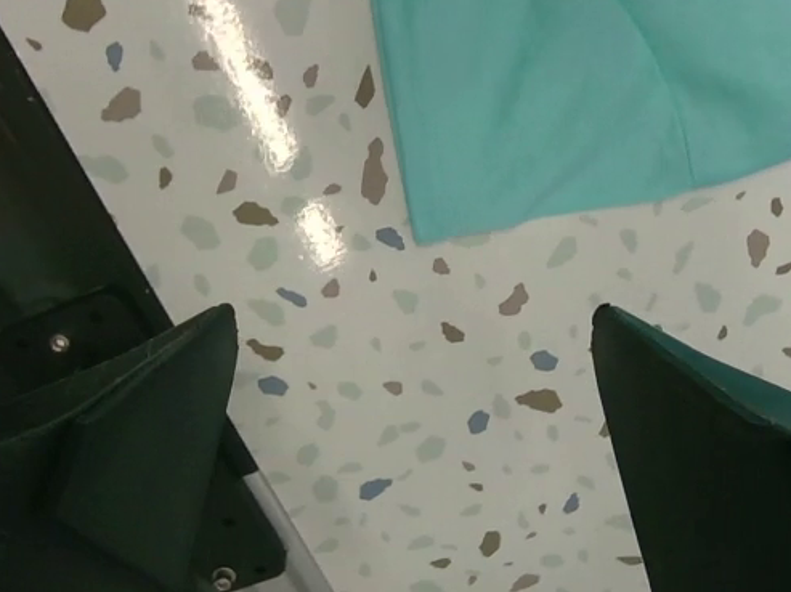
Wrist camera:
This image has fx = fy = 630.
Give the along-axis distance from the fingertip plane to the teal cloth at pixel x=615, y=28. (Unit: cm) The teal cloth at pixel x=615, y=28 is 17.1 centimeters ahead.
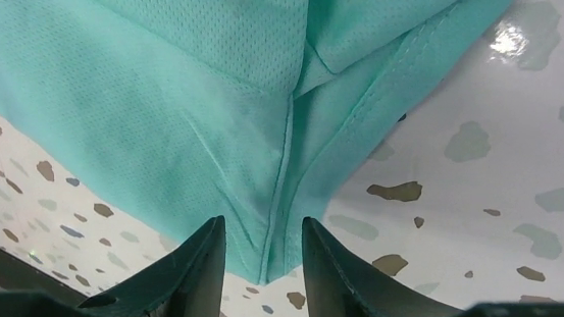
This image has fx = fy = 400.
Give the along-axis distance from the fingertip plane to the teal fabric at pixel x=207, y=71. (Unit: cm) The teal fabric at pixel x=207, y=71 is 1.5 centimeters ahead.
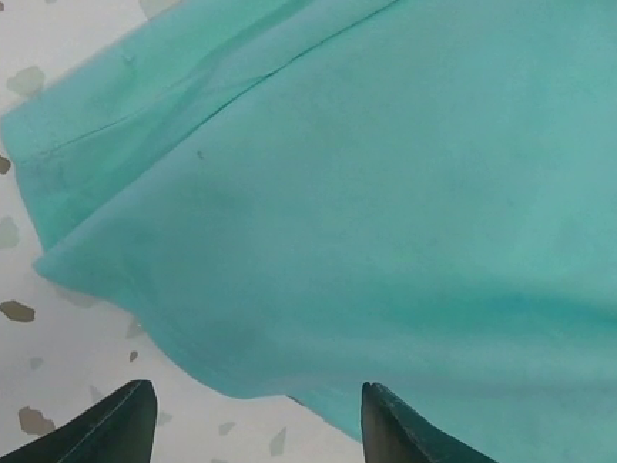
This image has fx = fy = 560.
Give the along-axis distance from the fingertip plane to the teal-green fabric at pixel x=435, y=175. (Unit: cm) The teal-green fabric at pixel x=435, y=175 is 10.5 centimeters ahead.
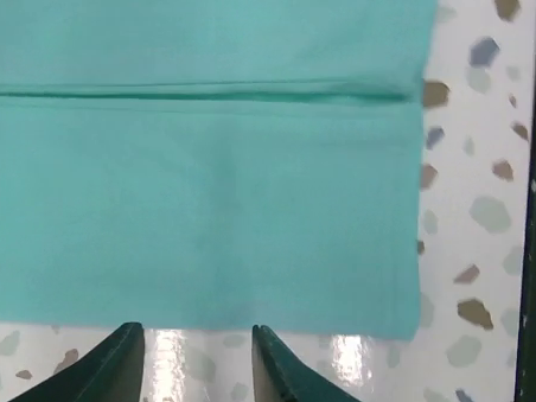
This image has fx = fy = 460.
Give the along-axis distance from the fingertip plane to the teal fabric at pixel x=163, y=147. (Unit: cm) The teal fabric at pixel x=163, y=147 is 11.8 centimeters ahead.
